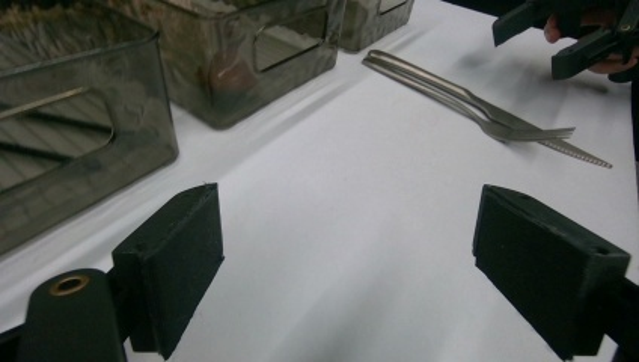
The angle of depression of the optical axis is 46°.
